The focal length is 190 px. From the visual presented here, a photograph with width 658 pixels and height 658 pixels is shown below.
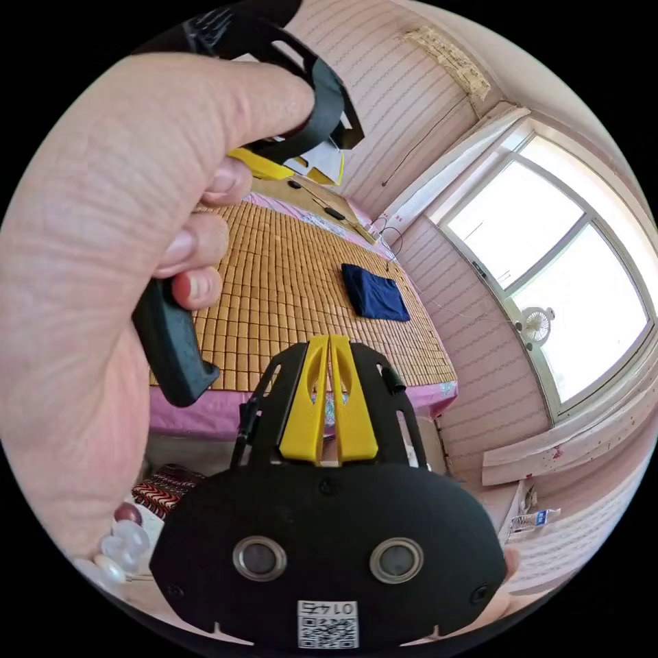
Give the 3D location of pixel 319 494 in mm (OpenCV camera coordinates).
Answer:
(-3, 43, 42)

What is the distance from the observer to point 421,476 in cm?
4.4

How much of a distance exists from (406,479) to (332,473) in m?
0.021

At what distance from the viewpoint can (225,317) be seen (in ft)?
1.300

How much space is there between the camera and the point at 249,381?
35.6 cm

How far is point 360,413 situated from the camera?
0.228 feet

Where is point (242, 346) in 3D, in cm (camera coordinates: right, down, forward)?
(-18.8, 2.2, 38.5)

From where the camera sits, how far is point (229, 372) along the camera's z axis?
344mm

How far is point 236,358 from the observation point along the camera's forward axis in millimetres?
365

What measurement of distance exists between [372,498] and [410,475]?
13 mm

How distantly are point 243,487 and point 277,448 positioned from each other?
0.019 metres

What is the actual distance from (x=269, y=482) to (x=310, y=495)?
0.040ft

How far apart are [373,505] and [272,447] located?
0.038m

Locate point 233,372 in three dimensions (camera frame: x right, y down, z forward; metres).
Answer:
(-0.192, 0.072, 0.347)

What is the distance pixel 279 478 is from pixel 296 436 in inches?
0.74

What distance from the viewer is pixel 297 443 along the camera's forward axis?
6.1 centimetres

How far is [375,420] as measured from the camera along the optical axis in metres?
0.067

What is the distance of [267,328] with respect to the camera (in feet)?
1.451
